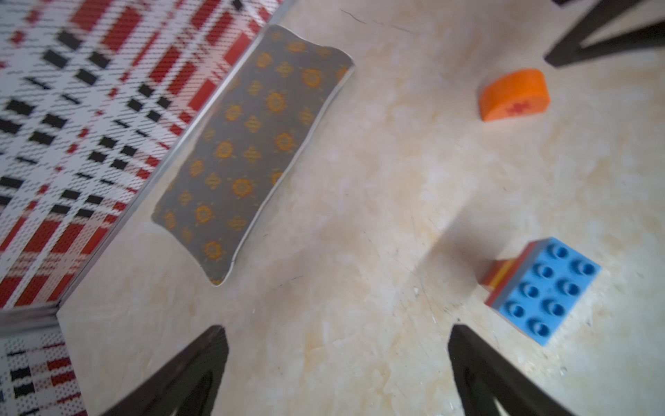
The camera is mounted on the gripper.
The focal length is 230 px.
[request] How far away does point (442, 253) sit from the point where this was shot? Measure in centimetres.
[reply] 27.4 cm
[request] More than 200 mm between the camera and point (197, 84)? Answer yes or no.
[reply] yes
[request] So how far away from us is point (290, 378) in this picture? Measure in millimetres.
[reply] 294 mm
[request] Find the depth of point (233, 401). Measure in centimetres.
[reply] 30.9 cm
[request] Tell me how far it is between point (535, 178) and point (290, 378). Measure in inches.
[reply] 14.5 in
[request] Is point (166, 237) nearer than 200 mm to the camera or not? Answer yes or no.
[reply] no
